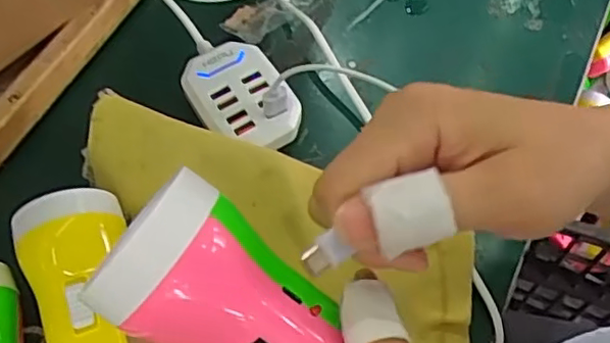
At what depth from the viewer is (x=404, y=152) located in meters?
0.202

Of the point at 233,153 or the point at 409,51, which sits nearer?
the point at 233,153

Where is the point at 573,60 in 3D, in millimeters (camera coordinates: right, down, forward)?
(172, -71, 407)

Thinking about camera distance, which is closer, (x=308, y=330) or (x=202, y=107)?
(x=308, y=330)

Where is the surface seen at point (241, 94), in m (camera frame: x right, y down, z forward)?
(-0.037, -0.044, 0.366)

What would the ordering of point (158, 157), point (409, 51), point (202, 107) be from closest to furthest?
point (158, 157) < point (202, 107) < point (409, 51)

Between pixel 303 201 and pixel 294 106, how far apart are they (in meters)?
0.063

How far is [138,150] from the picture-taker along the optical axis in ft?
1.090

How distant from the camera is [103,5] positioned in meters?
0.405

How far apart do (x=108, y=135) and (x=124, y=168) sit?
0.020 m

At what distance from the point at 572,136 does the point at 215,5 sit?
272mm

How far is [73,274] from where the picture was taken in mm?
296

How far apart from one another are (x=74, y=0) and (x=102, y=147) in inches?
4.50

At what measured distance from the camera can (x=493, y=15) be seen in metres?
0.424

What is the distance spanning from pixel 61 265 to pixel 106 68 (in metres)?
0.160

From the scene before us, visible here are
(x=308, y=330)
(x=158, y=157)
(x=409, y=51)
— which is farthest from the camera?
(x=409, y=51)

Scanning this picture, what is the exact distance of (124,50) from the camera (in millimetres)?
408

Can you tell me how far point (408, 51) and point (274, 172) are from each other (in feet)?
0.470

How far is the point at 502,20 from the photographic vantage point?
1.388 ft

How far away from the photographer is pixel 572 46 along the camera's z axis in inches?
16.15

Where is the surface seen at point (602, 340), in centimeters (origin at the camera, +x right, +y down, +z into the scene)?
(20.0, 11.4, 42.9)

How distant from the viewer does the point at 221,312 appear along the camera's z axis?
195mm

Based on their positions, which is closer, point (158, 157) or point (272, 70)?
point (158, 157)
